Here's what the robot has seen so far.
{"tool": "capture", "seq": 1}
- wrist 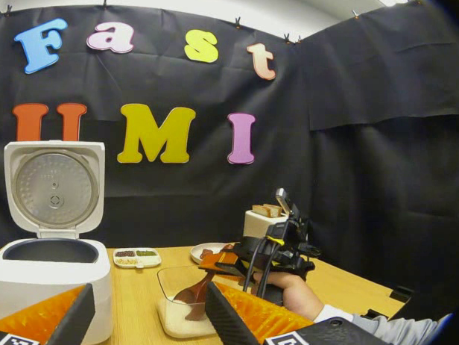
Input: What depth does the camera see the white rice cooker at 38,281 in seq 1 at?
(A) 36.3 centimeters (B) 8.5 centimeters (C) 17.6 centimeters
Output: C
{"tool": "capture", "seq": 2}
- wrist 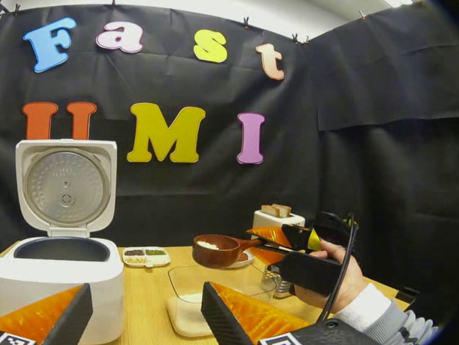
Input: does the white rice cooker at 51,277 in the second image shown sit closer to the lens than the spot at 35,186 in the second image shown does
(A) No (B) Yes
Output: B
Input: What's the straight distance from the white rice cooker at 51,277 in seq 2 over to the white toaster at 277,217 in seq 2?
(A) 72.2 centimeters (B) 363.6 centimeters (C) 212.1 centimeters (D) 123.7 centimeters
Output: A
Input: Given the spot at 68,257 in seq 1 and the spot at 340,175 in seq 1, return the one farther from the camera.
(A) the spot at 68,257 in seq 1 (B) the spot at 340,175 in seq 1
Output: B
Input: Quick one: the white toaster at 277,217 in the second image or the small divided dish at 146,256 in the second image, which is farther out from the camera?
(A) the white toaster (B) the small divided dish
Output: A
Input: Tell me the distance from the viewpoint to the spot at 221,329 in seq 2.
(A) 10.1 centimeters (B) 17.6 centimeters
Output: A
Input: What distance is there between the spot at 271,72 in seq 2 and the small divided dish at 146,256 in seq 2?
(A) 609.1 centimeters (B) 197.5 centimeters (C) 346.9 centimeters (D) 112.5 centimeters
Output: D
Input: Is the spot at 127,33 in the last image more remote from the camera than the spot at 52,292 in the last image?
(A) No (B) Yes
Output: B
